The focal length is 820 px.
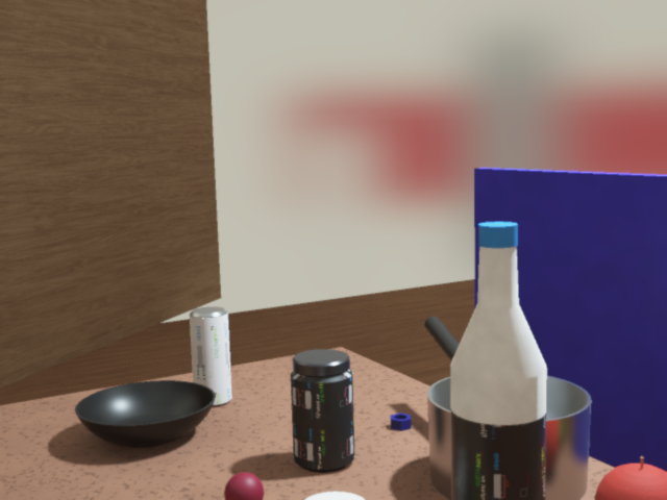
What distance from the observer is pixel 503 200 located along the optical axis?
1489mm

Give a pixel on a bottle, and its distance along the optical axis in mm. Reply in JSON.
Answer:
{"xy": [498, 386], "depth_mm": 626}

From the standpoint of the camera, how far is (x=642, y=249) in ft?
4.02

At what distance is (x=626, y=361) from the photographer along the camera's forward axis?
1.27 m

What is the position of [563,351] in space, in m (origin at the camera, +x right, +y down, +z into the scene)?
(0.390, 0.173, 1.391)

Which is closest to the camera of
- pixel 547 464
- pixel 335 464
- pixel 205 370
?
pixel 547 464

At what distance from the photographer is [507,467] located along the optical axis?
0.64 metres

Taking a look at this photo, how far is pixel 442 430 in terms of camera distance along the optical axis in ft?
2.74

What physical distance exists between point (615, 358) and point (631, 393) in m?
0.06

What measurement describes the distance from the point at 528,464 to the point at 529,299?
841mm

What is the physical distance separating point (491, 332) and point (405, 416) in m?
0.44

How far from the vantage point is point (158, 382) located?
1.12 metres

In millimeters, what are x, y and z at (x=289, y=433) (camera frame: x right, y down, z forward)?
(-56, 233, 1036)

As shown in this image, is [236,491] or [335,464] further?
[335,464]

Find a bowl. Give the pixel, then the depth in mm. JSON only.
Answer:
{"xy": [144, 410], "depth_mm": 1097}

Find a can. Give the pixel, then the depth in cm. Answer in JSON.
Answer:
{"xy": [212, 351], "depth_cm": 112.9}

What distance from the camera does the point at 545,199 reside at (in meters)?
1.39

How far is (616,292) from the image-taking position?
50.24 inches

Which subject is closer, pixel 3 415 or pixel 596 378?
pixel 3 415

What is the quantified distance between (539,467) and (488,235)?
7.39 inches

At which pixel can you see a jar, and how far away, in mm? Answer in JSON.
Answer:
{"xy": [322, 410], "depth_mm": 898}
